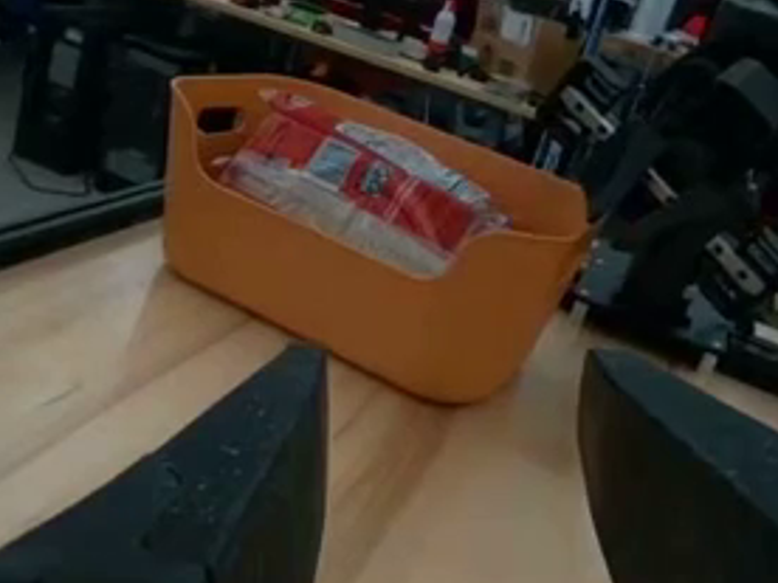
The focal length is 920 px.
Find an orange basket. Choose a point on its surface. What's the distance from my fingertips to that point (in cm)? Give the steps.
Where the fingertips would meet: pixel (467, 393), depth ≈ 11.0 cm
Orange basket: pixel (438, 333), depth ≈ 52.5 cm
Forward = object depth - fingertip depth = 52.5 - 11.0 = 41.5 cm
Right of the fingertips ≈ 2.1 cm
Down from the fingertips ≈ 3.8 cm
Distance = √(forward² + right² + down²) = √(41.5² + 2.1² + 3.8²) = 41.7 cm
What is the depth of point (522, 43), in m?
3.159
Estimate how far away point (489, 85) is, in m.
3.140
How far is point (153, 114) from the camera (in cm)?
327.8
